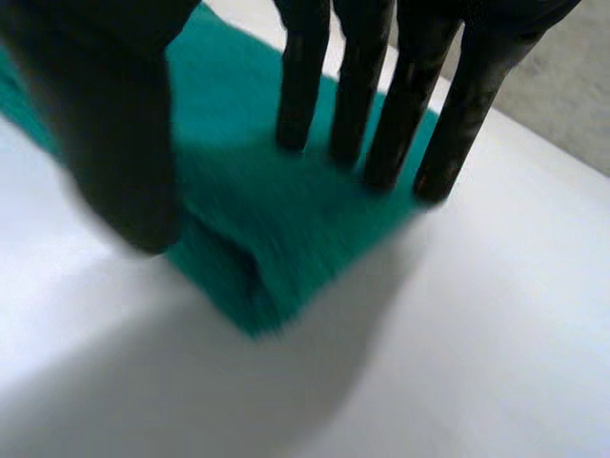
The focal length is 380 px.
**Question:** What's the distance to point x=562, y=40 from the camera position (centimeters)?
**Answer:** 49.3 cm

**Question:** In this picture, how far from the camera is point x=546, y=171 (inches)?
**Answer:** 18.1 in

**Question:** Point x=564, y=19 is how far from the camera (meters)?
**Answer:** 0.484 m

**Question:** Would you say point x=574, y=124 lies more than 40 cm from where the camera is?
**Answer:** Yes

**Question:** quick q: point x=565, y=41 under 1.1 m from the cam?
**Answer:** Yes

